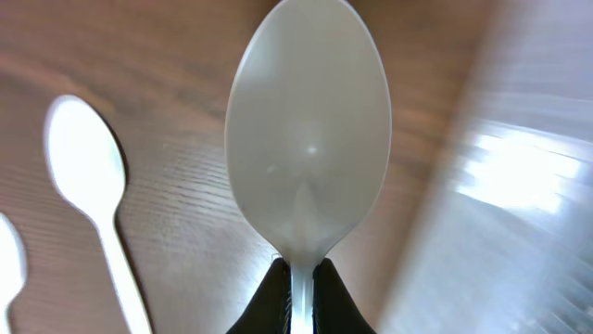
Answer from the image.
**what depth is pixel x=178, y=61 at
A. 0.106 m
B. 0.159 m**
B

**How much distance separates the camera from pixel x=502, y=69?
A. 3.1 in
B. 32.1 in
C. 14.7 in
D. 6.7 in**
D

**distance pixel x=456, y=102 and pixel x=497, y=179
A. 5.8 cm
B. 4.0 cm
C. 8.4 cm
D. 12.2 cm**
A

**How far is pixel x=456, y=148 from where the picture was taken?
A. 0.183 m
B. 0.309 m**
A

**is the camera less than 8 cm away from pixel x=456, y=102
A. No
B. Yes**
A

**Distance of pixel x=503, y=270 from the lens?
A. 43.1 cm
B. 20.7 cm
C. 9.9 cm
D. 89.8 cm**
B

